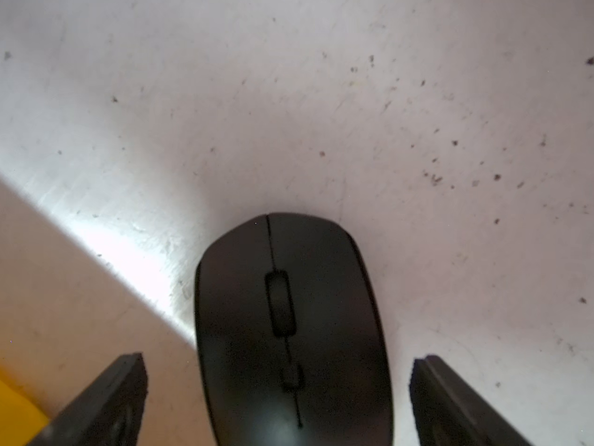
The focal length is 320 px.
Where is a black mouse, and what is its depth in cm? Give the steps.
Pixel: (292, 343)
Edges: (199, 364), (383, 336)
Apparent size = sqrt((383 - 199)^2 + (364 - 336)^2) = 186 px
Actual size: about 5.5 cm
Depth = focal length * actual size / apparent size = 320 * 5.5 / 186 = 9.5 cm
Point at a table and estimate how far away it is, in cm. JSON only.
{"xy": [336, 59], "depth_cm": 10.3}
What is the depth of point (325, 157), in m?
0.108
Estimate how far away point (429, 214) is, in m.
0.112
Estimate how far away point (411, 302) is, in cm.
11.8
